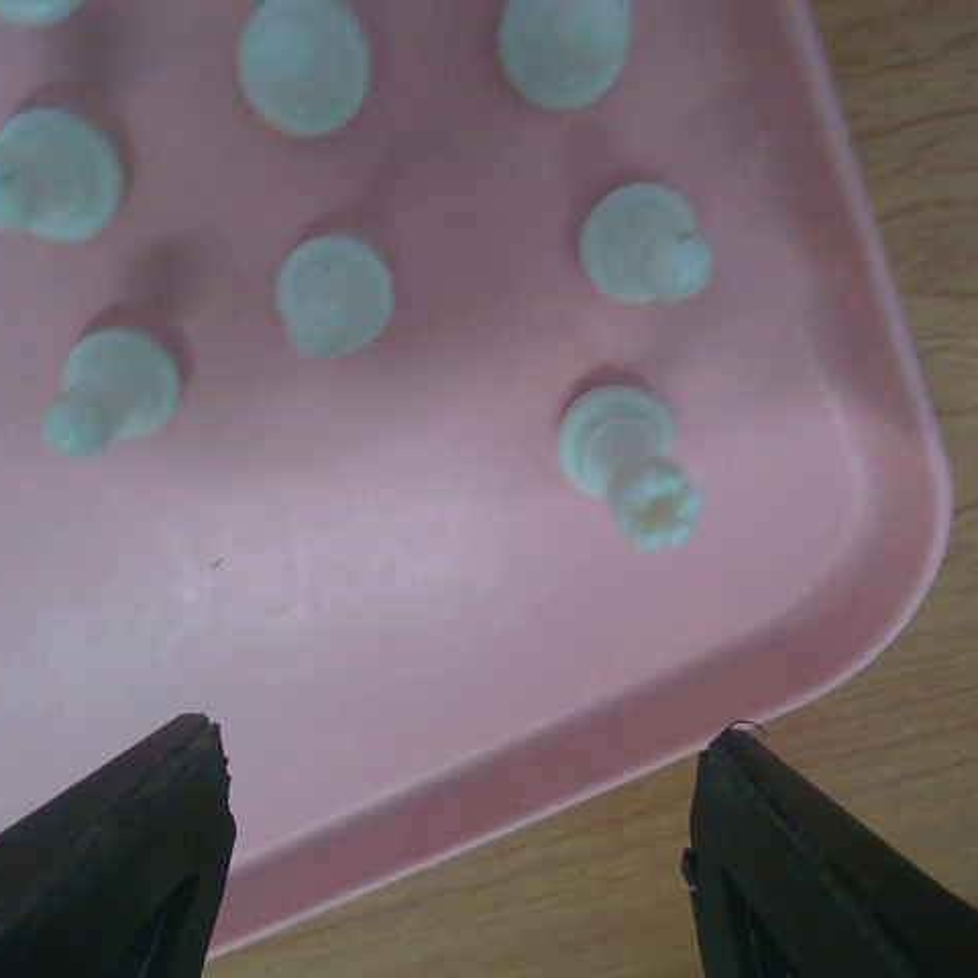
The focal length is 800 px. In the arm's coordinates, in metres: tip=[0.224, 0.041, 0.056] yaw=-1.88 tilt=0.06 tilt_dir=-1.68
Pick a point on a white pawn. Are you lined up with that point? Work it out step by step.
White pawn: at (49, 182)
Spot straight below the gripper: (458, 576)
Error right in the picture ≈ -0.049 m
Error up in the picture ≈ 0.064 m
Picture right, in the arm's axes = (cos(yaw), sin(yaw)) = (cos(-1.88), sin(-1.88)) = (-0.304, -0.953)
Picture up, in the arm's axes = (-sin(yaw), cos(yaw)) = (0.953, -0.304)
Move = error right × picture right + error up × picture up = -0.049 × (-0.304, -0.953) + 0.064 × (0.953, -0.304) = (0.076, 0.027) m
Target = tip + move = (0.224, 0.041) + (0.076, 0.027) = (0.300, 0.068) m
Length of the move = √(0.076² + 0.027²) = 0.081 m
Lined up (within 0.02 m)? 0.081 ≥ 0.02, so no
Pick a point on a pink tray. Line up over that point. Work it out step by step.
Pink tray: at (349, 561)
Spot straight below the gripper: (458, 576)
Error right in the picture ≈ -0.018 m
Error up in the picture ≈ 0.003 m
Picture right, in the arm's axes = (cos(yaw), sin(yaw)) = (cos(-1.88), sin(-1.88)) = (-0.304, -0.953)
Picture up, in the arm's axes = (-sin(yaw), cos(yaw)) = (0.953, -0.304)
Move = error right × picture right + error up × picture up = -0.018 × (-0.304, -0.953) + 0.003 × (0.953, -0.304) = (0.008, 0.016) m
Target = tip + move = (0.224, 0.041) + (0.008, 0.016) = (0.232, 0.057) m
Length of the move = √(0.008² + 0.016²) = 0.018 m
Lined up before moving (within 0.02 m)? 0.018 < 0.02, so yes
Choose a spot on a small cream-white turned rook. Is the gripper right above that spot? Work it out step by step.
Small cream-white turned rook: at (616, 432)
Spot straight below the gripper: (458, 576)
Error right in the picture ≈ 0.023 m
Error up in the picture ≈ 0.028 m
Picture right, in the arm's axes = (cos(yaw), sin(yaw)) = (cos(-1.88), sin(-1.88)) = (-0.304, -0.953)
Picture up, in the arm's axes = (-sin(yaw), cos(yaw)) = (0.953, -0.304)
Move = error right × picture right + error up × picture up = 0.023 × (-0.304, -0.953) + 0.028 × (0.953, -0.304) = (0.020, -0.030) m
Target = tip + move = (0.224, 0.041) + (0.020, -0.030) = (0.244, 0.011) m
Length of the move = √(0.020² + (-0.030)²) = 0.036 m
Lined up (within 0.02 m)? 0.036 ≥ 0.02, so no
